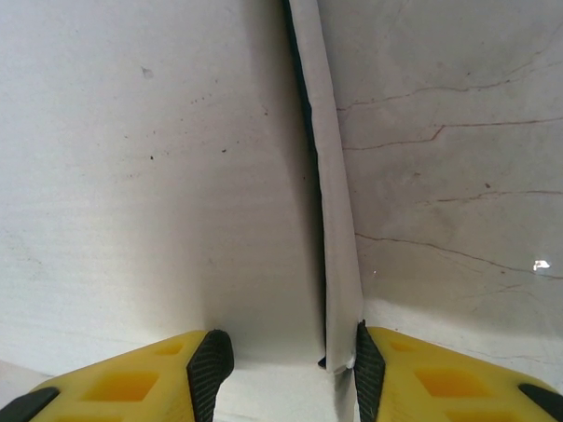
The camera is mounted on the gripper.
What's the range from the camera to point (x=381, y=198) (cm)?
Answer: The depth is 9.2 cm.
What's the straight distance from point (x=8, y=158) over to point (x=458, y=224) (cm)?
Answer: About 13.9 cm.
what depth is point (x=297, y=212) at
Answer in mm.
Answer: I'd say 87 mm.
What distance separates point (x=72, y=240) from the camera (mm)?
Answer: 122 mm or so.
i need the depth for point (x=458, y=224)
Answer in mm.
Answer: That's 88 mm.
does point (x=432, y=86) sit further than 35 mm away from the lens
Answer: yes
